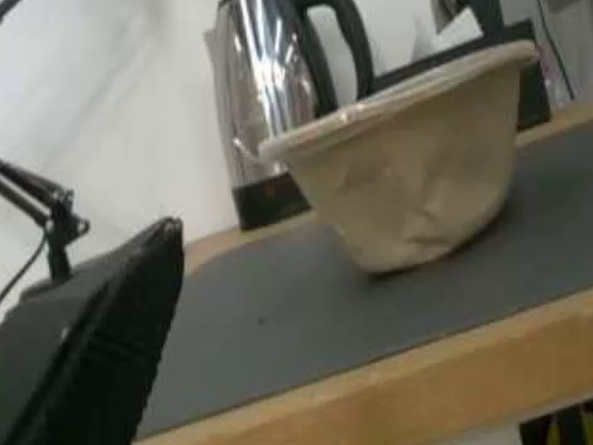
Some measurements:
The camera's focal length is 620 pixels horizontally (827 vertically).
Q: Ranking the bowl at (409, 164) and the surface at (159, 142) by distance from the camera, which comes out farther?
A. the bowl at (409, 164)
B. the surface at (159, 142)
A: B.
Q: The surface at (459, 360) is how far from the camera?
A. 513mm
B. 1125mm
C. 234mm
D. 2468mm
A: C.
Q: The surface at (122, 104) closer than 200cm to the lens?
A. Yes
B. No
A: A.
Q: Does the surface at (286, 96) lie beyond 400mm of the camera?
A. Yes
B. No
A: A.
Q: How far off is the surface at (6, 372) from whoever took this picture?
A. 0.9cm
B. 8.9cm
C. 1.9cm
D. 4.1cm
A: B.
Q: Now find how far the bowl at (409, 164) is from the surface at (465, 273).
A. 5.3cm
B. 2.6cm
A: A.
